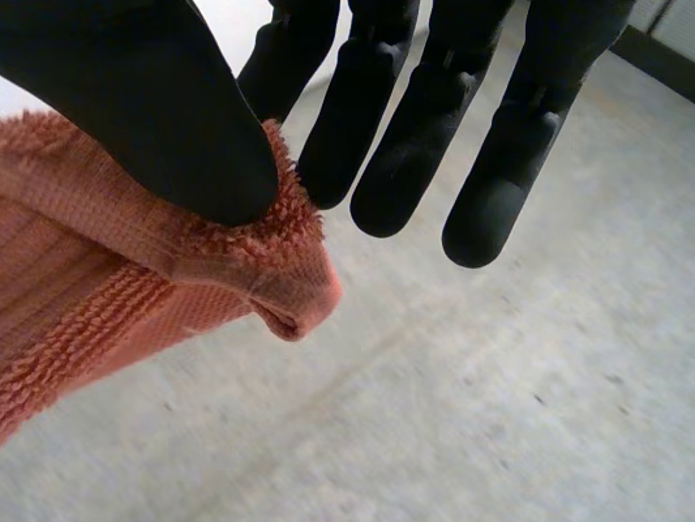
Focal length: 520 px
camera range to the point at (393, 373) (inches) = 32.8
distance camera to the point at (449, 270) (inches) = 36.9
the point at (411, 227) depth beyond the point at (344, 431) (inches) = 7.8
